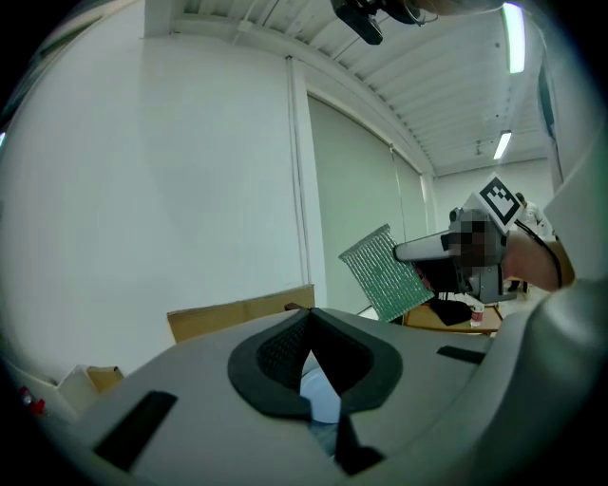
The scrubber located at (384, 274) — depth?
0.190 m, roughly.
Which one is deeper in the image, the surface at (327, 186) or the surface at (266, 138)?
It would be the surface at (327, 186).
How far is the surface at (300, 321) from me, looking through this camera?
Around 0.092 m.
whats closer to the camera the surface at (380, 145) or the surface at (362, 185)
Looks like the surface at (362, 185).
